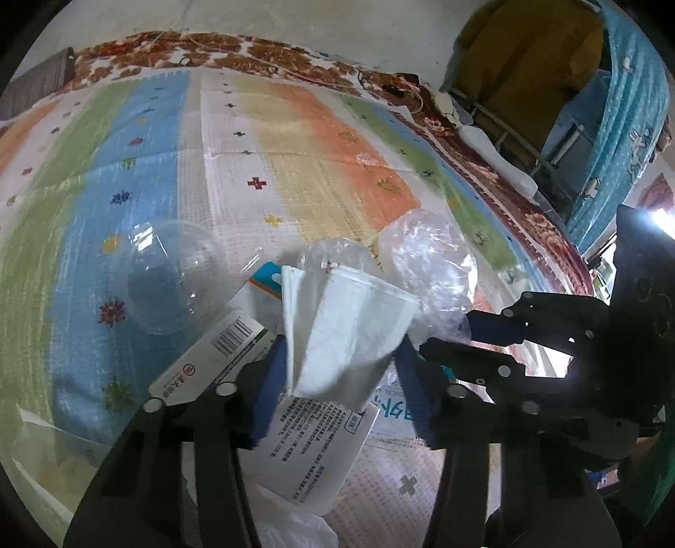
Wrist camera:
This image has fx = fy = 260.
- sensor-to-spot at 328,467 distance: 0.097 m
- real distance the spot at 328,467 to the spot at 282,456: 0.022 m
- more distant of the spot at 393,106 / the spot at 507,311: the spot at 393,106
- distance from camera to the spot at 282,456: 0.094 m
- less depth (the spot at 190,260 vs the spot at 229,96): the spot at 190,260
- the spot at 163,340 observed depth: 0.129 m
